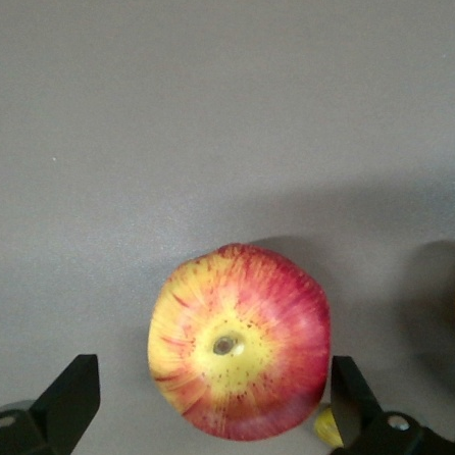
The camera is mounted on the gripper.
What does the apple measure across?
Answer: The apple measures 6.3 cm across.
